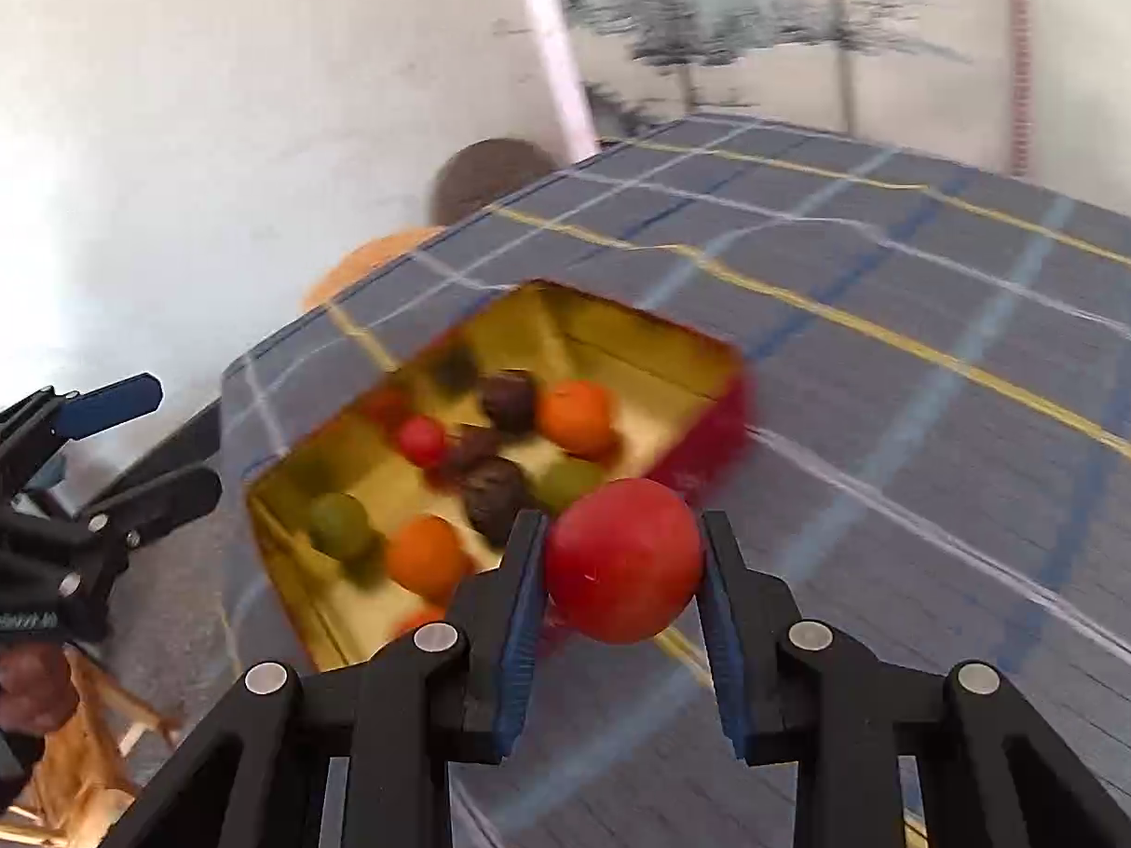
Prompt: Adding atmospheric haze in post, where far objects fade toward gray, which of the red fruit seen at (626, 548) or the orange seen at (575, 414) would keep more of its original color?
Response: The red fruit.

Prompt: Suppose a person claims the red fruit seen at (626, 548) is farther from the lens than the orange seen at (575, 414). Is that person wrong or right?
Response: Wrong.

